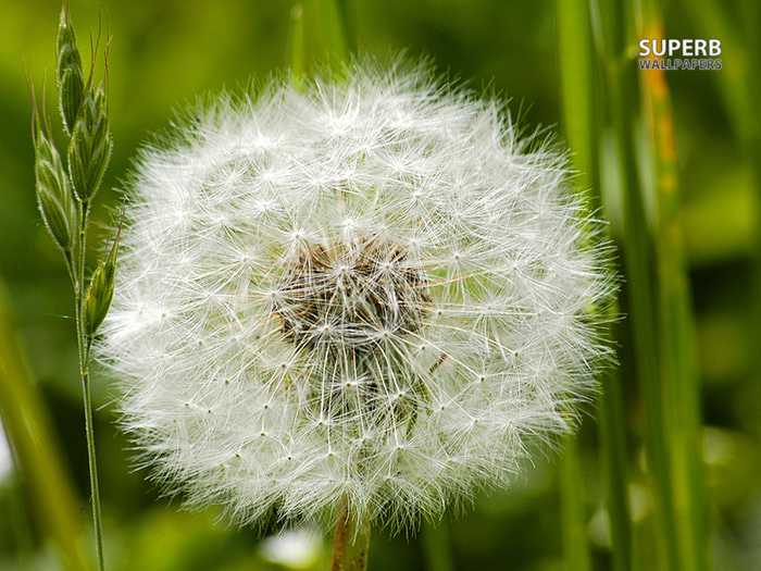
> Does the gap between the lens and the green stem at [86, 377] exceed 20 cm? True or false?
False.
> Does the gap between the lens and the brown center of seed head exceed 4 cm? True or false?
True.
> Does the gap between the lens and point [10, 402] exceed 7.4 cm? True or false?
True.
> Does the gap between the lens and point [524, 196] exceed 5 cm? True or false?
True.
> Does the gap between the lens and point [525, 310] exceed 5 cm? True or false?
True.
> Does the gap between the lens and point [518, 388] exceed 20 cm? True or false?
False.
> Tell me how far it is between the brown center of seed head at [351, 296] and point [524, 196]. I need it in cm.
2.1 cm.
